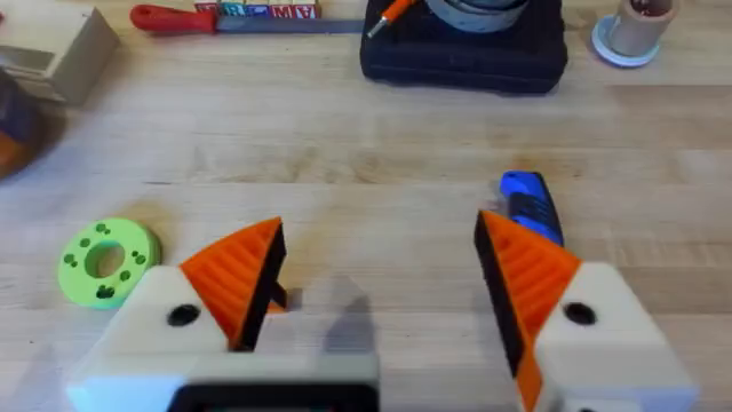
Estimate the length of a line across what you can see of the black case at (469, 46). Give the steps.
True size ≈ 22.3 cm
Edges: (361, 46), (565, 46)
Size in the image = 565 − 361 = 204 px
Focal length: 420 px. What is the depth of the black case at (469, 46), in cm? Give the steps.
Distance = focal length × true size ÷ size in the image = 420 × 22.3 ÷ 204 = 45.9 cm
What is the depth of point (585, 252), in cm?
42.5
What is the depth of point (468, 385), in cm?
37.3
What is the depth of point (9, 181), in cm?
45.8
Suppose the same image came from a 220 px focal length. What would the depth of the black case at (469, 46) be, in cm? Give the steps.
Distance = focal length × true size ÷ size in the image = 220 × 22.3 ÷ 204 = 24.0 cm
